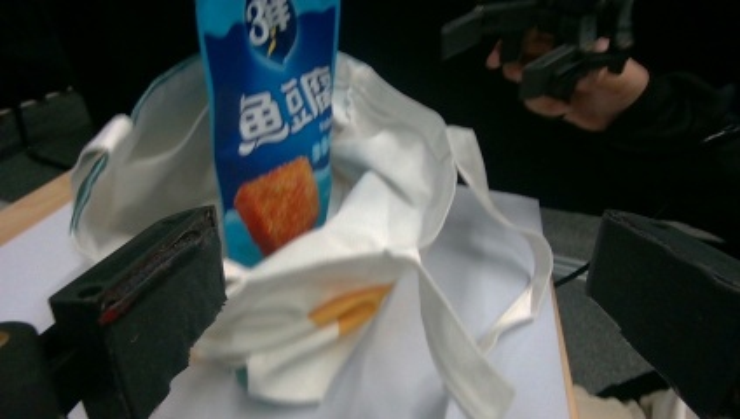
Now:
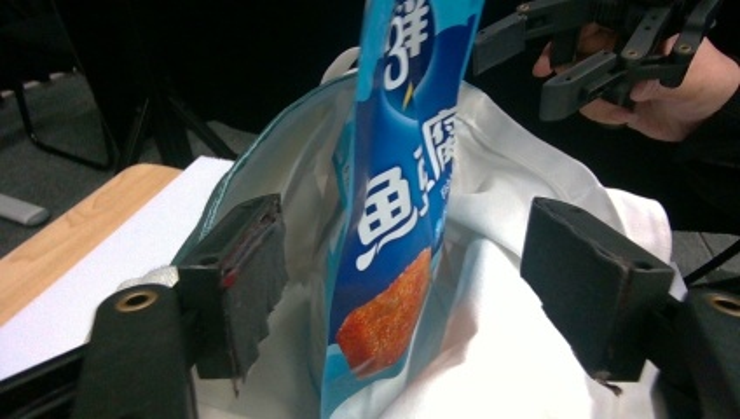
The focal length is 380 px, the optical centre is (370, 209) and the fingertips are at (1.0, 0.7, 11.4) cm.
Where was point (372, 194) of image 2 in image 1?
[249, 107]
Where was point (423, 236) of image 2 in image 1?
[299, 147]
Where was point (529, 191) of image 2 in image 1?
[409, 141]
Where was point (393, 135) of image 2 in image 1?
[262, 73]
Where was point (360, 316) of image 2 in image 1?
[250, 191]
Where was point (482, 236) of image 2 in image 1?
[367, 169]
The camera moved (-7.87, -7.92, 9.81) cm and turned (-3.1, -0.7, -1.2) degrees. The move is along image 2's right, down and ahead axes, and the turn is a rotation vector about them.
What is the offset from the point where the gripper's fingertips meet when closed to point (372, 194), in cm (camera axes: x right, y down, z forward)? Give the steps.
In image 1: (249, 107)
Lens distortion: small
With the camera's turn undone = (249, 107) rotated by (3.1, 0.7, 1.2) degrees = (255, 83)
Disparity in x = 255 − 372 = -117 px
Pixels from centre = 255 − 370 = -115 px
Depth = (focal length × move right − pixels from centre × move ahead) ÷ disparity = (380 × (-7.87) − (-115) × 9.81) ÷ (-117) = (-2990.6 − (-1128.15)) ÷ (-117) = -1862.45 ÷ (-117) = 15.9 cm
Right of the camera = (x − centre x) × depth ÷ focal length = (372 − 370) × 15.9 ÷ 380 = 0.1 cm
Down from the camera = (y − centre y) × depth ÷ focal length = (194 − 209) × 15.9 ÷ 380 = -0.6 cm
Offset = (right, down, depth) − fingertips = (0.1, -0.6, 15.9) − (1.0, 0.7, 11.4) = (-0.9, -1.3, 4.5) cm
If I closed now, would that point be between the fingertips? no
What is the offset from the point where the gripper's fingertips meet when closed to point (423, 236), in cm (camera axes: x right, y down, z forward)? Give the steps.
In image 1: (299, 147)
Lens distortion: small
With the camera's turn undone = (299, 147) rotated by (3.1, 0.7, 1.2) degrees = (305, 124)
Disparity in x = 305 − 423 = -118 px
Pixels from centre = 305 − 370 = -65 px
Depth = (focal length × move right − pixels from centre × move ahead) ÷ disparity = (380 × (-7.87) − (-65) × 9.81) ÷ (-118) = (-2990.6 − (-637.65)) ÷ (-118) = -2352.95 ÷ (-118) = 19.9 cm
Right of the camera = (x − centre x) × depth ÷ focal length = (423 − 370) × 19.9 ÷ 380 = 2.8 cm
Down from the camera = (y − centre y) × depth ÷ focal length = (236 − 209) × 19.9 ÷ 380 = 1.4 cm
Offset = (right, down, depth) − fingertips = (2.8, 1.4, 19.9) − (1.0, 0.7, 11.4) = (1.8, 0.7, 8.5) cm
If I closed now, would that point be between the fingertips? no
